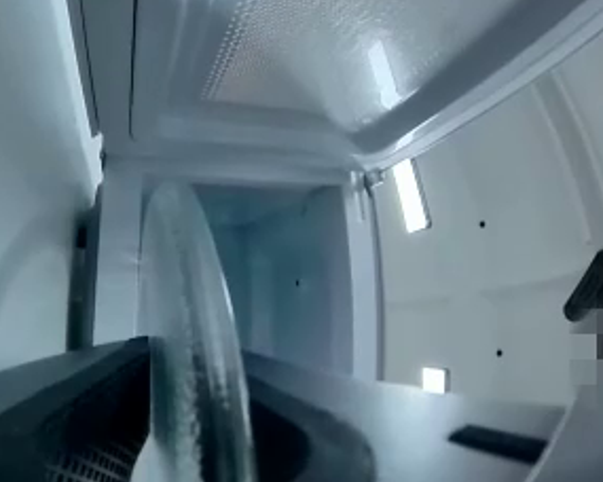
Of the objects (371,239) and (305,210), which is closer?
(371,239)

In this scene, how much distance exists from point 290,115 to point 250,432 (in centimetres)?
17.6

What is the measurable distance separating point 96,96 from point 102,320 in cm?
14.7

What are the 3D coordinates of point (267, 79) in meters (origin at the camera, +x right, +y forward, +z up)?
(-0.013, 0.157, 0.084)

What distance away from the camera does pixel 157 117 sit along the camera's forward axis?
0.512 ft

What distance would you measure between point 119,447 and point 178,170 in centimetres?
18.9

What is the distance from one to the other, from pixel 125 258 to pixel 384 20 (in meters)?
0.206

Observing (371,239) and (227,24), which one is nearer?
(227,24)

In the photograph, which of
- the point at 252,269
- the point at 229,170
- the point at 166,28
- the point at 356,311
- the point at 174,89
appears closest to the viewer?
the point at 166,28

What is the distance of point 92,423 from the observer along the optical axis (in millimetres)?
67

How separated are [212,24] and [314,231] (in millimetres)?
252

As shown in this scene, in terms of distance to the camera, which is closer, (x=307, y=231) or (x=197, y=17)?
(x=197, y=17)

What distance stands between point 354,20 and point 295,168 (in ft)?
0.483

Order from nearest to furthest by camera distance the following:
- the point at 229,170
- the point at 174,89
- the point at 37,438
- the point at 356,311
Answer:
1. the point at 37,438
2. the point at 174,89
3. the point at 229,170
4. the point at 356,311

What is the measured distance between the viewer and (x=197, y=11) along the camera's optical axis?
0.099 metres

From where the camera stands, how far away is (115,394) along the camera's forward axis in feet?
0.259

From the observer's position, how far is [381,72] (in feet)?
0.558

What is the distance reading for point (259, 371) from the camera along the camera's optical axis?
0.088m

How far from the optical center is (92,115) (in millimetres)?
138

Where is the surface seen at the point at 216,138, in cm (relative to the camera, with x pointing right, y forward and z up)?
(-5.1, 19.3, 6.5)

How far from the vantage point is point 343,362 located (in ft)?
0.975

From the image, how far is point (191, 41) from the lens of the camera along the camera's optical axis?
0.373 ft

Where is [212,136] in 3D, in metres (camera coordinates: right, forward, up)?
(-0.053, 0.191, 0.066)
